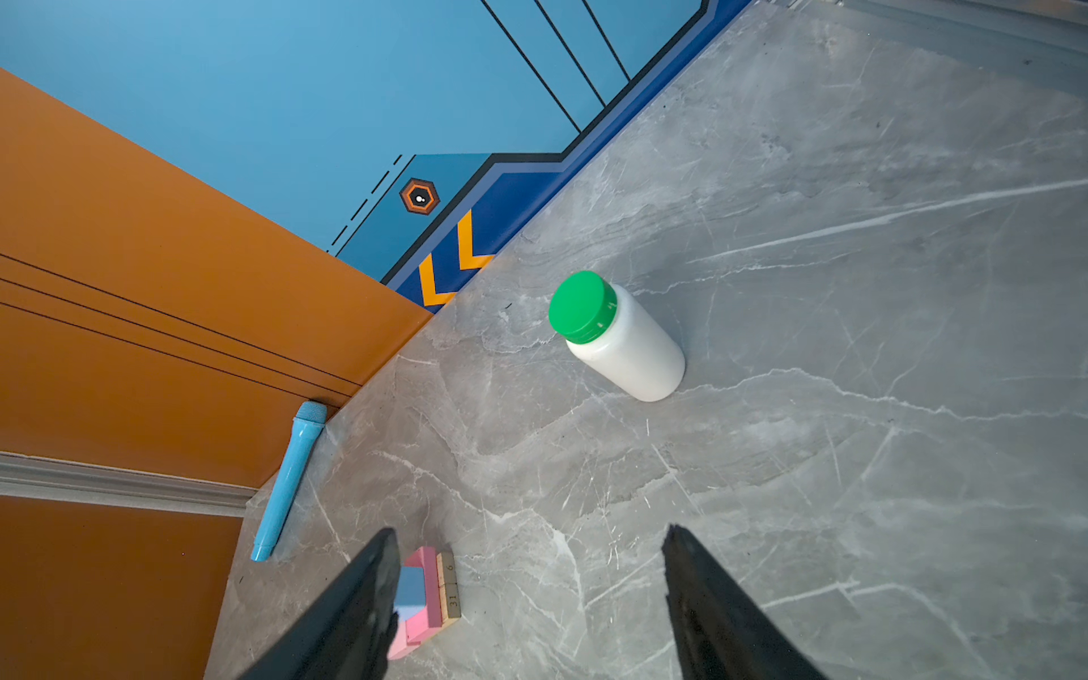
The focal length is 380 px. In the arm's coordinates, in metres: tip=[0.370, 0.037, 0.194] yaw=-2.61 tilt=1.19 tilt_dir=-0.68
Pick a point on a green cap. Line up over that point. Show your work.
Green cap: pixel (583, 303)
Going straight down, the gripper lands at: (746, 572)
Error right in the image ≈ -0.021 m
Error up in the image ≈ 0.122 m
Image right, in the arm's axes = (cos(yaw), sin(yaw)) = (cos(-2.61), sin(-2.61)) = (-0.862, -0.507)
Image up, in the arm's axes = (-sin(yaw), cos(yaw)) = (0.507, -0.862)
Move = error right × image right + error up × image up = -0.021 × (-0.862, -0.507) + 0.122 × (0.507, -0.862) = (0.080, -0.095) m
Goal = tip + move = (0.370, 0.037) + (0.080, -0.095) = (0.450, -0.058) m
Distance to move = √(0.080² + (-0.095)²) = 0.124 m
Lined up to begin with (within 0.02 m)? 0.124 ≥ 0.02, so no
